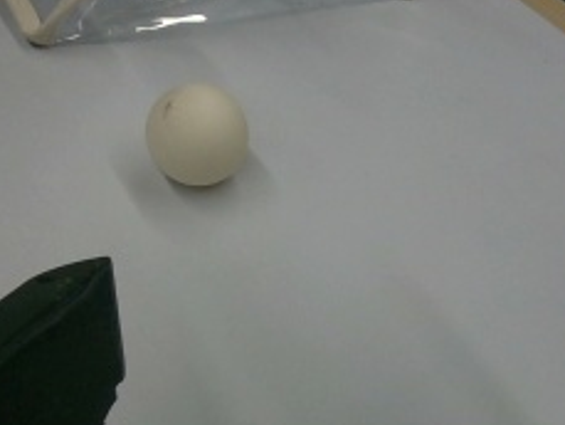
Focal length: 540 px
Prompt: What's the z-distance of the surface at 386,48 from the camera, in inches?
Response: 12.7 in

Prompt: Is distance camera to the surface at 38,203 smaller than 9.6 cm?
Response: nope

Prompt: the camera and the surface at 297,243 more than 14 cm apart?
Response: yep

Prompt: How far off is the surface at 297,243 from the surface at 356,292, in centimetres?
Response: 3.1 cm

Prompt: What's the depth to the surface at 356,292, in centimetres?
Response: 20.3 cm

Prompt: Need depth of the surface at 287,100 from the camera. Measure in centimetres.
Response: 27.5 cm

